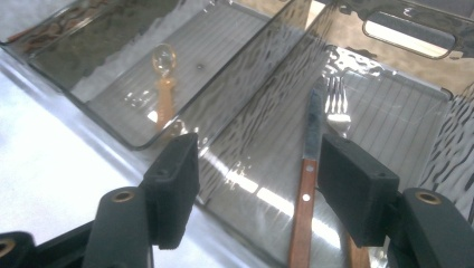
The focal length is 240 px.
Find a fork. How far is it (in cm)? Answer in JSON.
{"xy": [338, 117], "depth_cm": 25.5}
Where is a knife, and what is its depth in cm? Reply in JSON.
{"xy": [300, 243], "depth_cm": 19.7}
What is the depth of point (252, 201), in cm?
21.9
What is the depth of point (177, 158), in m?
0.08
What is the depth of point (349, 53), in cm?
29.7
